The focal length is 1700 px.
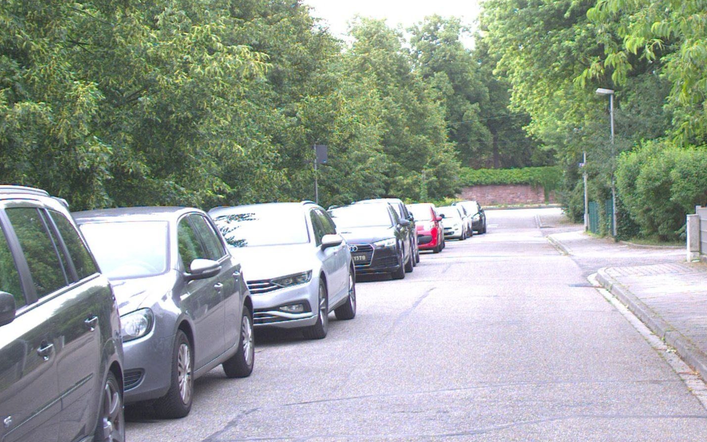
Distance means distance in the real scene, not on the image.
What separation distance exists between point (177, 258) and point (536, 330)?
654cm

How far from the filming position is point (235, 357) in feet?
43.3

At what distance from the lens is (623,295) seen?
80.6 feet

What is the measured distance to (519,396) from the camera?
12.2 meters

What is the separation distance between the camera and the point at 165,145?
2138cm

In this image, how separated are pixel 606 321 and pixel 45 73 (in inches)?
272

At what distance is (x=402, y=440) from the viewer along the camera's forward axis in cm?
1035

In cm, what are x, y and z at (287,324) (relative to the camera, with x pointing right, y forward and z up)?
(-67, 1724, -104)

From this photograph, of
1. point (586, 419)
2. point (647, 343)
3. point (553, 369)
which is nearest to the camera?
point (586, 419)

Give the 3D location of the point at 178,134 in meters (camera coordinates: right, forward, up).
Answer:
(-2.19, 21.27, 1.08)

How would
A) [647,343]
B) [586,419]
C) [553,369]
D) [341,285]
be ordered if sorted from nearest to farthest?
[586,419]
[553,369]
[647,343]
[341,285]

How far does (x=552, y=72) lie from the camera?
5412cm

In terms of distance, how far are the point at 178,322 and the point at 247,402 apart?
128 centimetres

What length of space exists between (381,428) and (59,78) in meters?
9.08

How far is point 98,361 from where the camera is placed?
8.62 metres

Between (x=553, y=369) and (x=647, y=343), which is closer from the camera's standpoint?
(x=553, y=369)

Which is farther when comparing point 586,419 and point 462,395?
point 462,395

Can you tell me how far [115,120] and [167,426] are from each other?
10.4 m

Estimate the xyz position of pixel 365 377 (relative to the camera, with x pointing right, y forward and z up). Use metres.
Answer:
(0.10, 13.84, -1.27)

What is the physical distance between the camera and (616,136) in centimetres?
5150

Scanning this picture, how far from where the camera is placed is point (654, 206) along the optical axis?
4442 centimetres

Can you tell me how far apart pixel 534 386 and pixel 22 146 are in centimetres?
762

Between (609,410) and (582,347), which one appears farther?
(582,347)
